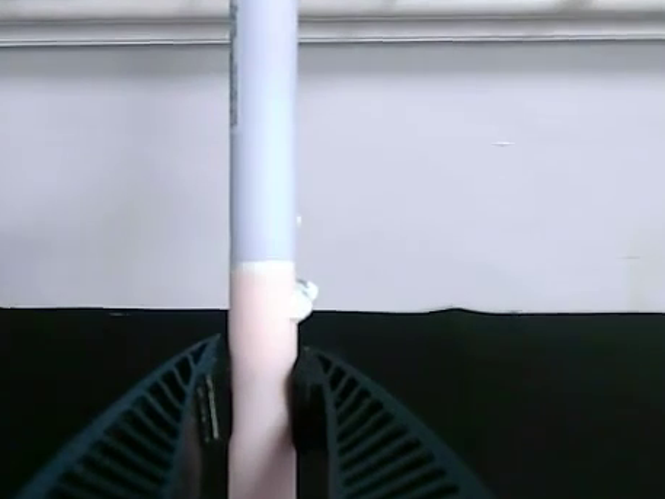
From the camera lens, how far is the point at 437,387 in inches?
19.62

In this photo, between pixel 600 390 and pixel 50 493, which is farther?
pixel 600 390

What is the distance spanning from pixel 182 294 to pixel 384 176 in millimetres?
208

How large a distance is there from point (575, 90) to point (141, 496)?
16.60 inches

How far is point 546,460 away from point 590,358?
9.8cm

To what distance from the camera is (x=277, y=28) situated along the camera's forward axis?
0.14 m

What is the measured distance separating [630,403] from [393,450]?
439 mm

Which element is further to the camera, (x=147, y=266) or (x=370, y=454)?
(x=147, y=266)

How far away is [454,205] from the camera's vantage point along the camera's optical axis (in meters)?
0.50

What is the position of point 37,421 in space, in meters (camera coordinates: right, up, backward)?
(-0.223, -0.130, -0.485)

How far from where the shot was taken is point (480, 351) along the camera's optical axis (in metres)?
0.52

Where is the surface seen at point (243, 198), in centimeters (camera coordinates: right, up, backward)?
(-1.8, 1.0, -13.5)

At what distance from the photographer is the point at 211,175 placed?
0.48m

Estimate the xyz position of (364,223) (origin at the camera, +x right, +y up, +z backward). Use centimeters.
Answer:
(2.4, 2.0, -51.0)

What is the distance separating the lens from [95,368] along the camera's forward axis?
20.42 inches

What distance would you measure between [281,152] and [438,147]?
1.136ft

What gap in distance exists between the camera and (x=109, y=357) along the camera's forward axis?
0.53 metres

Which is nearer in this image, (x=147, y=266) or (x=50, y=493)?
(x=50, y=493)

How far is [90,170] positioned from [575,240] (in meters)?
0.37

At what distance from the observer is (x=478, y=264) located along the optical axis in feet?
1.76

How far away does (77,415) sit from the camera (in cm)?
48.7
